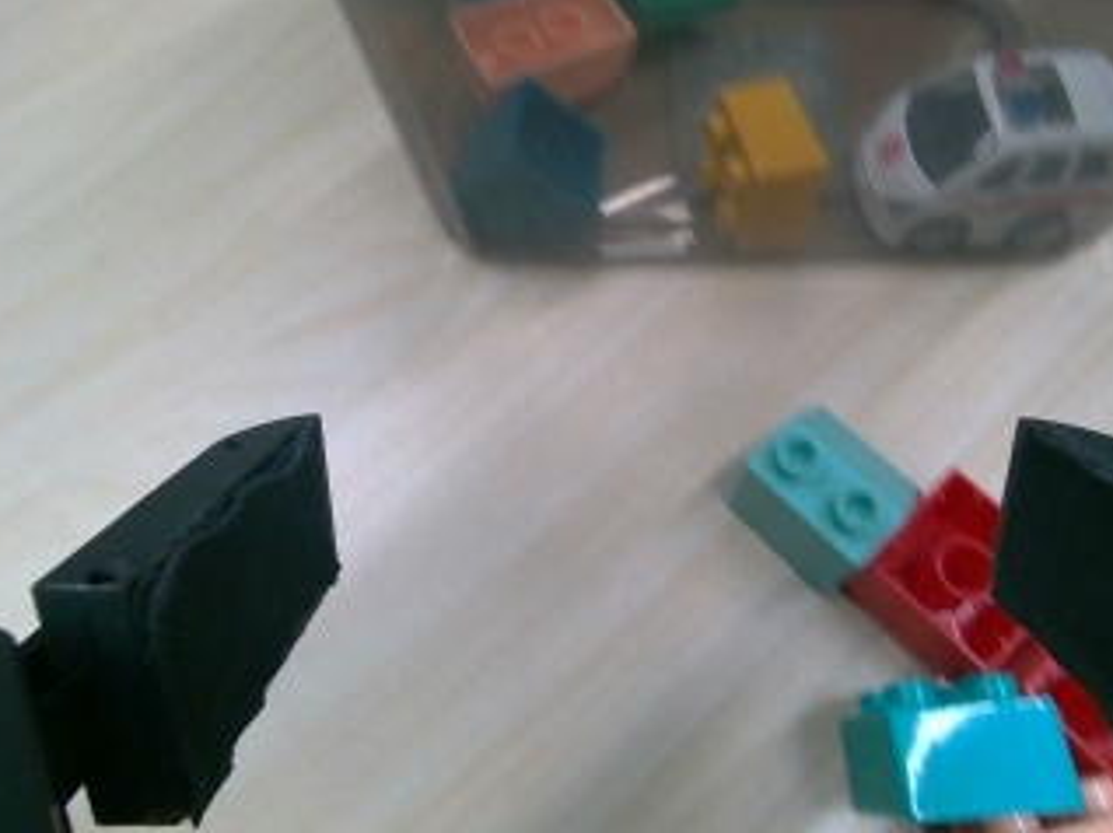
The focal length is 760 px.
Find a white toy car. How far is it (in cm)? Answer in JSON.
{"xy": [988, 148], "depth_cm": 18.1}
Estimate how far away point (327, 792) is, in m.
0.165
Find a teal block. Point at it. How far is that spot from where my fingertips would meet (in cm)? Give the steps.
Where the fingertips would meet: at (659, 464), depth ≈ 11.4 cm
Teal block: at (824, 498), depth ≈ 16.1 cm
Forward = object depth - fingertip depth = 16.1 - 11.4 = 4.7 cm
Right of the fingertips ≈ 3.9 cm
Down from the fingertips ≈ 1.1 cm
Straight-line distance = sqrt(forward^2 + right^2 + down^2) = sqrt(4.7^2 + 3.9^2 + 1.1^2) = 6.2 cm
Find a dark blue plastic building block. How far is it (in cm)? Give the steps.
Position in the image: (530, 166)
Edges: (460, 164), (600, 164)
Size in the image = 600 - 460 = 140 px
Actual size ≈ 3.3 cm
Distance from the camera = focal length * actual size / size in the image = 760 * 3.3 / 140 = 17.9 cm
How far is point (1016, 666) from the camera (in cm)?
15.9
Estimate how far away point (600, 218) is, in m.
0.202
